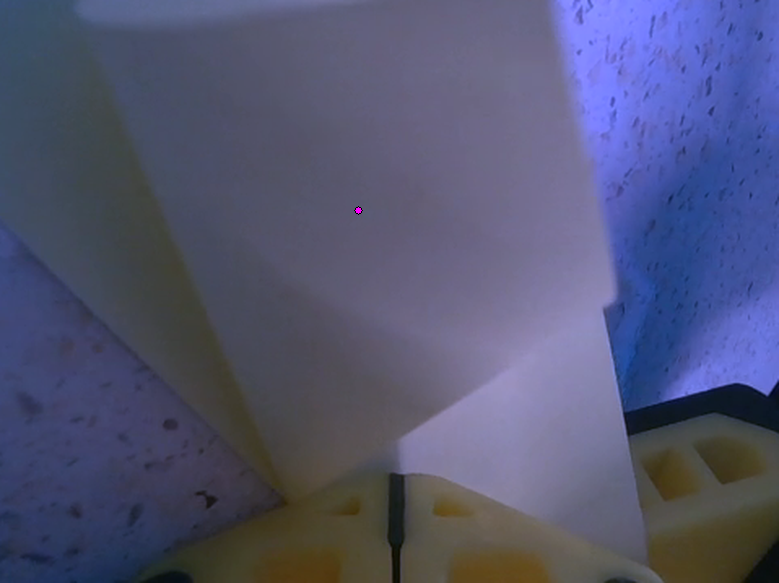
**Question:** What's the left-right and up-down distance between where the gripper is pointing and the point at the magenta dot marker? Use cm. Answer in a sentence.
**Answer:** The planar move that aligns the end effector with the point at the magenta dot marker is 0.4 centimeters left and 4.8 centimeters up.

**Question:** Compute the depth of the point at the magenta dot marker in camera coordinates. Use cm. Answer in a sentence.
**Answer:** The range from the camera to the point at the magenta dot marker is 6.7 centimeters.

